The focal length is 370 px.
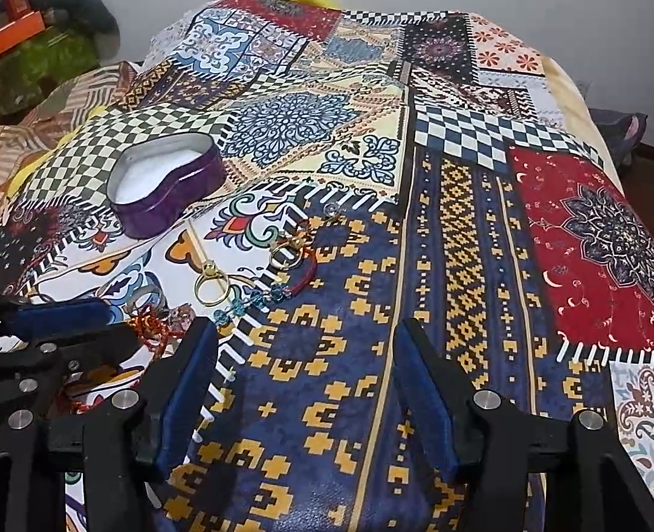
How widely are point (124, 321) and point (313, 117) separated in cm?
24.3

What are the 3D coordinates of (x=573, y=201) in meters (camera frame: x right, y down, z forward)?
(0.193, -0.045, 0.242)

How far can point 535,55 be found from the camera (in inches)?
20.80

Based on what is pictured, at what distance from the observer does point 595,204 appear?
0.781 ft

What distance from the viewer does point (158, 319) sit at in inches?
6.71

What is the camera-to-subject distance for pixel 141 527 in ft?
0.152

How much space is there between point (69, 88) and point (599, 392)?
1342 mm

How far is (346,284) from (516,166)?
20.0 centimetres

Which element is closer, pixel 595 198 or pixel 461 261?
pixel 461 261

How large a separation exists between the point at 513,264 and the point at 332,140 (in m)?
0.164

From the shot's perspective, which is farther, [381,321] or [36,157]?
[36,157]

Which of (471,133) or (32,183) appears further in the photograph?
(32,183)

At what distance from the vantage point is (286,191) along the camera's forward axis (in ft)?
0.752

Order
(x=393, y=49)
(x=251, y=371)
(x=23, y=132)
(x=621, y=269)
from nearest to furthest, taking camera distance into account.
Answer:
(x=251, y=371) < (x=621, y=269) < (x=393, y=49) < (x=23, y=132)

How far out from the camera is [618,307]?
17.2 centimetres

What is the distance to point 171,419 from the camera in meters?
0.073

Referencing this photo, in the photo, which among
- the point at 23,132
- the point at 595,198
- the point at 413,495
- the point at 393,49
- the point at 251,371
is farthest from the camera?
the point at 23,132

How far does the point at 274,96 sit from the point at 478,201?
0.241m

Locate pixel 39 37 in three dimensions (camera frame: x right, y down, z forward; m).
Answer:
(-1.147, -0.895, 0.951)

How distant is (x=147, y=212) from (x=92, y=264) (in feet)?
0.196

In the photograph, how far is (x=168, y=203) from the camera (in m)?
0.256

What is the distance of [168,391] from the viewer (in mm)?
79

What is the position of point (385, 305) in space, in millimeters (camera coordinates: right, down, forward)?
(27, 18, 168)
